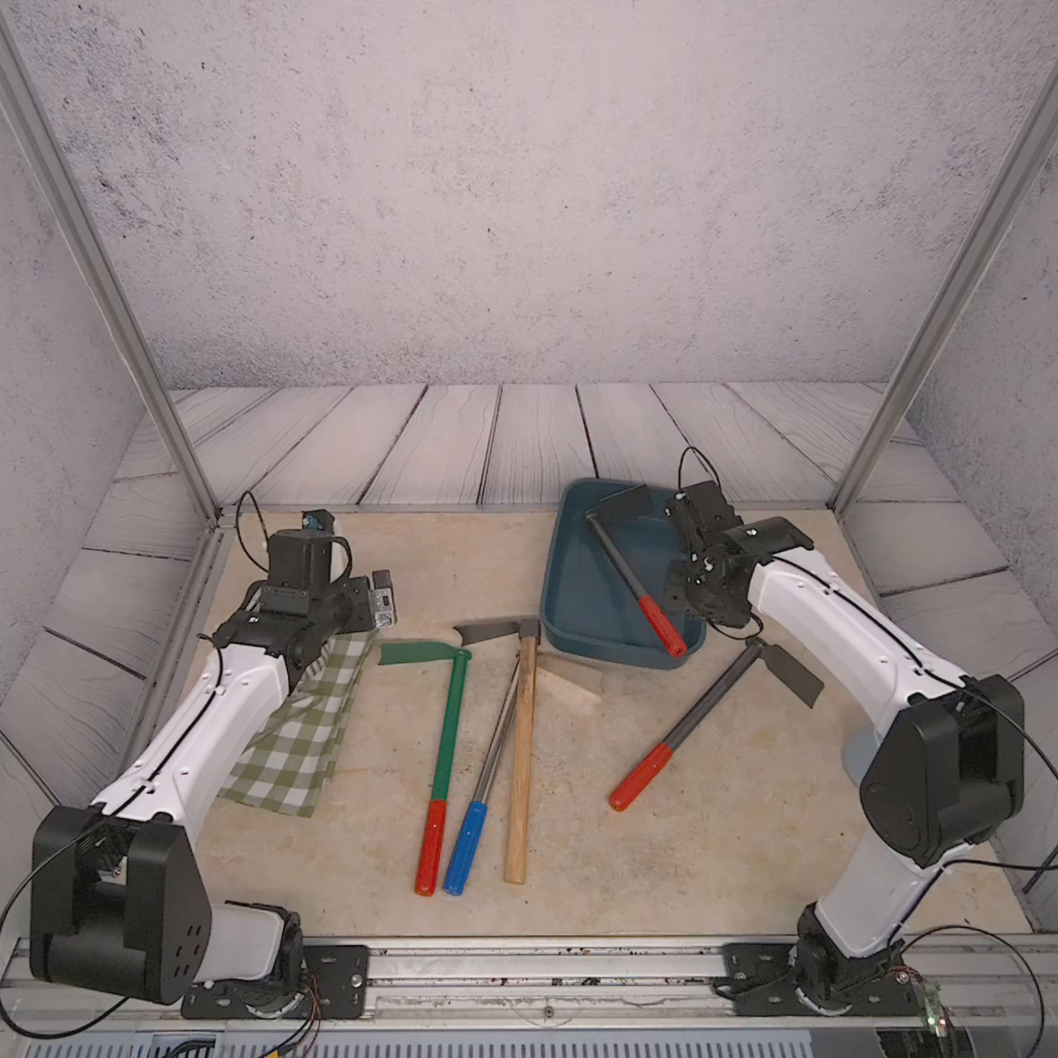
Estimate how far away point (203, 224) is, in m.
0.889
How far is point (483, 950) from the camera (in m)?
0.780
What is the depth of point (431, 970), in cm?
76.0
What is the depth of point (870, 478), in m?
1.182
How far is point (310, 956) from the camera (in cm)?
76.1
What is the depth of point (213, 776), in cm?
49.1
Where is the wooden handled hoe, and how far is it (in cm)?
(476, 628), 105.6 cm
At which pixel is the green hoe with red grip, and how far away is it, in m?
(434, 834), 0.837 m
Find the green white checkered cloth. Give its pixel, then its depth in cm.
(292, 769), 90.6 cm
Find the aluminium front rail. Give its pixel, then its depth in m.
(973, 987), 0.759 m
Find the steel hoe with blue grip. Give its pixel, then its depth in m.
(469, 829), 0.842 m
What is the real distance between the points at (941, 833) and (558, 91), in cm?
83.6
